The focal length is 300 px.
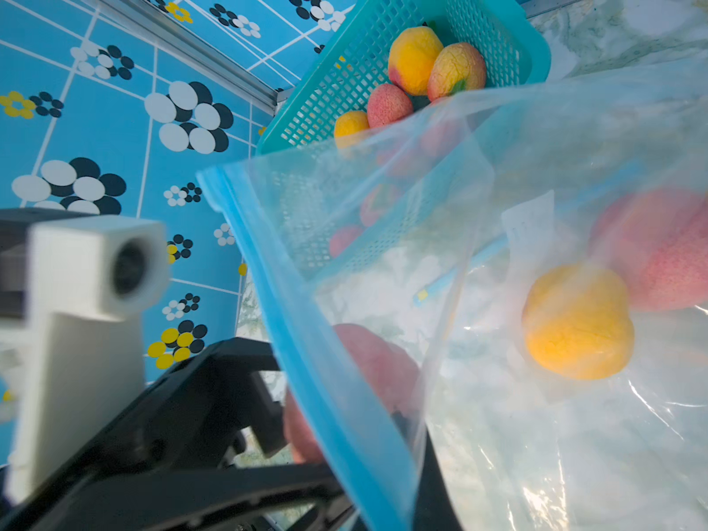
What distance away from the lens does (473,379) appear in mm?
308

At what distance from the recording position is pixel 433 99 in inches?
13.71

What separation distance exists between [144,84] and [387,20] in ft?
1.449

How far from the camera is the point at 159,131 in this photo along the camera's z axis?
0.590m

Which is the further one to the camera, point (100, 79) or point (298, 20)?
point (100, 79)

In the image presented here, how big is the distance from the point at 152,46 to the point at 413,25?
1.515 ft

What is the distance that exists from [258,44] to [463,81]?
42.6 cm

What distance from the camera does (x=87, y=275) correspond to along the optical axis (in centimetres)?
8.8

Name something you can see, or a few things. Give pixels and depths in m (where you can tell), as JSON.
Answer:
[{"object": "held peach", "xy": [379, 367]}, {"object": "clear zip-top bag", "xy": [552, 436]}, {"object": "teal basket", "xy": [537, 51], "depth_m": 0.215}]

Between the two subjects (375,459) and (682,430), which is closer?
(375,459)

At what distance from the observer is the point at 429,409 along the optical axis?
337 millimetres

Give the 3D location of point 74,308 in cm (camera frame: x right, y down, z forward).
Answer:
(-7.3, 1.0, 9.0)

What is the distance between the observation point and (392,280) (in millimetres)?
360

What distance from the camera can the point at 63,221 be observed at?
10.1cm

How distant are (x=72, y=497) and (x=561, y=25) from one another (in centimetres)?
48.4

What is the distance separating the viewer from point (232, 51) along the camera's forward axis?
0.596 m

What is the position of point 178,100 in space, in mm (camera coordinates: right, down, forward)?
(-320, -288, 601)

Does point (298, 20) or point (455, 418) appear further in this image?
point (298, 20)
